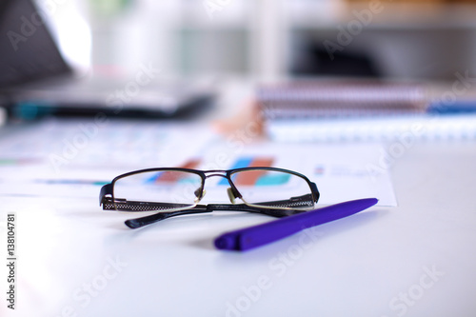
Report the point-to-point distance between the purple pen at (289,225) and the eyeglasses at (192,190). Tell me briefly. Approximately 3.9 inches.
Estimate depth: the eyeglasses at (192,190). Tell me briefly. Somewhere near 19.8 inches.
what is distance between the point at (283,228) and the point at (336,220)
Tell me briefly. Looks like 1.8 inches.
Work out how far the purple pen at (289,225) is from the camera's viewpoint. Tell me briefly. Roughly 16.7 inches.
The point at (283,228) — depth? Tell me briefly. I'd estimate 16.6 inches.
